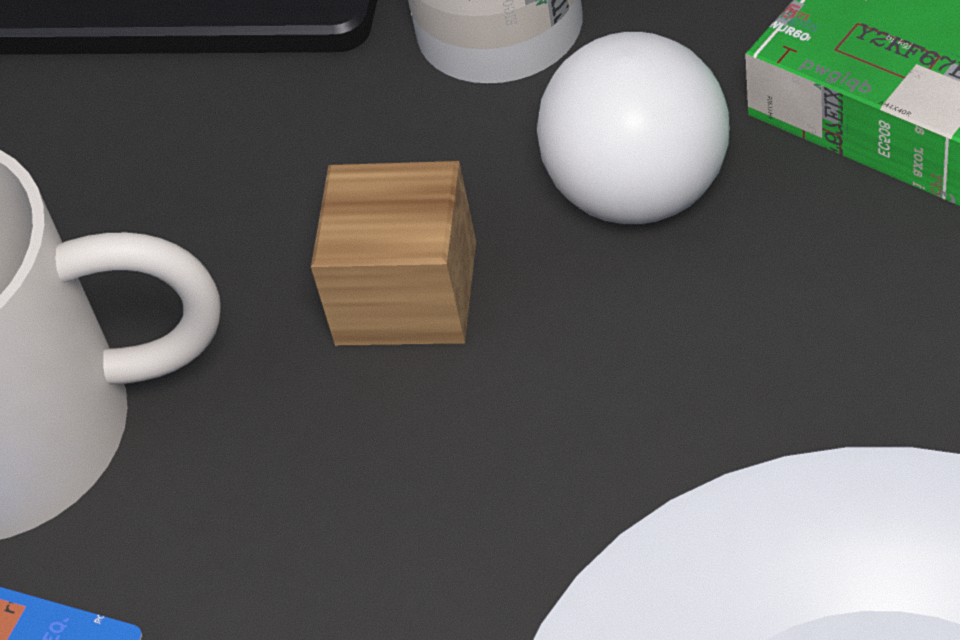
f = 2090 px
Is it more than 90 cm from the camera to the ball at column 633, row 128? no
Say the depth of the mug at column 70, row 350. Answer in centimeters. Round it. 55 cm or so.
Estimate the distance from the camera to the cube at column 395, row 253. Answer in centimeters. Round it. Its depth is about 57 cm.
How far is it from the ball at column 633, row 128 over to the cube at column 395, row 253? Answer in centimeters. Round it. My estimate is 7 cm.
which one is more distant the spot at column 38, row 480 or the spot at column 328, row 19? That's the spot at column 328, row 19.
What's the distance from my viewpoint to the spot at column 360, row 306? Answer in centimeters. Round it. The camera is 58 cm from the spot at column 360, row 306.
